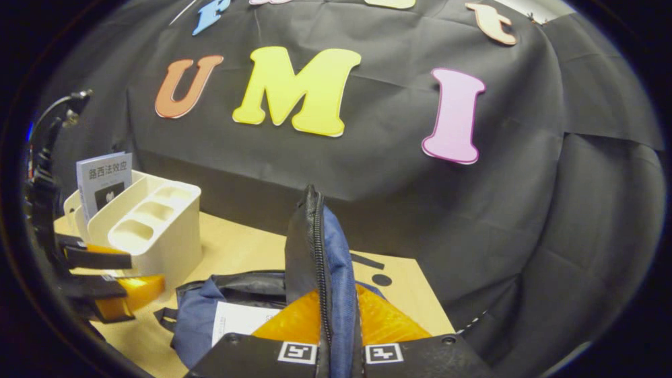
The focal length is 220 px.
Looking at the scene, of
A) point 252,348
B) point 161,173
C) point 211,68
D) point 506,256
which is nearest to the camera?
point 252,348

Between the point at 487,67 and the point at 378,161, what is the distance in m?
0.51

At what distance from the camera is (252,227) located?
679 mm

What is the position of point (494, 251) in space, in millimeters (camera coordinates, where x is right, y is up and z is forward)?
(509, -212, 547)

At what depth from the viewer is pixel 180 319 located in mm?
222

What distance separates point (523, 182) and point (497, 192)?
106mm

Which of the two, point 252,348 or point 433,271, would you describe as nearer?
point 252,348

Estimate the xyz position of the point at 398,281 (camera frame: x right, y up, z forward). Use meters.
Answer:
(0.173, -0.282, 0.537)

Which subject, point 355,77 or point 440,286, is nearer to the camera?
point 355,77

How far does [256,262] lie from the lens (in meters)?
0.51

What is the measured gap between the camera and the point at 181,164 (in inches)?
25.61

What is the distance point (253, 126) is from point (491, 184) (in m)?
0.72

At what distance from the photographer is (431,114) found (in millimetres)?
522

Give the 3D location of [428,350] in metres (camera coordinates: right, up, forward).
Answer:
(0.034, -0.066, 0.054)

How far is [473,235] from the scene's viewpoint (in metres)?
0.56

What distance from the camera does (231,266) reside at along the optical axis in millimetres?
459

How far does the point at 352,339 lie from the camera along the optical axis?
0.246 feet

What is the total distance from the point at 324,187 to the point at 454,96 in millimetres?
466

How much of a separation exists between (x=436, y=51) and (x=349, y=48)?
0.875 feet

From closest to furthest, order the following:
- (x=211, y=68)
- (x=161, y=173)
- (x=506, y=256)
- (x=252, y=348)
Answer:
(x=252, y=348) < (x=506, y=256) < (x=211, y=68) < (x=161, y=173)

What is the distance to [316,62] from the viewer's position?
55.9 cm

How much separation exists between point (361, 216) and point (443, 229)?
249 millimetres

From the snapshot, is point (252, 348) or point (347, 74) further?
point (347, 74)
